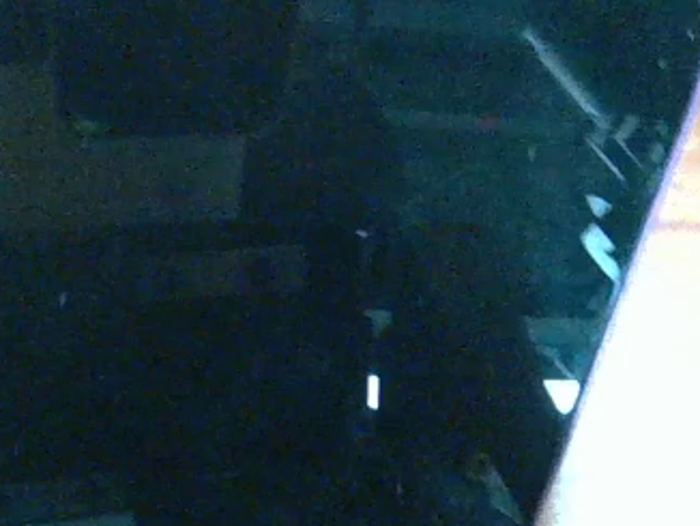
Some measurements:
need distance the spot at pixel <494, 305> to the spot at pixel <202, 376>
Use inches. Number only. 1.3
need distance the spot at pixel <170, 357> to the spot at pixel <93, 329>
Use inches. Number only. 0.3
need distance the spot at pixel <31, 284> to the spot at pixel <215, 16>
Use inches. Number only. 1.2
